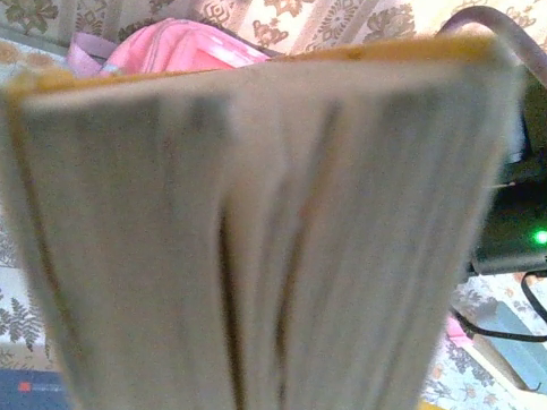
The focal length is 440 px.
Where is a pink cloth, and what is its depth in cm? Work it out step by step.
Position in the image: (172, 45)
Edge pixels: (70, 51), (239, 41)
Size in the image = sqrt((239 - 70)^2 + (51 - 41)^2) = 169 px
Physical size: about 20.4 cm
Depth = focal length * physical size / size in the image = 440 * 20.4 / 169 = 53.1 cm
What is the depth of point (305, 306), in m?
0.055
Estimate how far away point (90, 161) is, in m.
0.050
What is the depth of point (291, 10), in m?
0.536
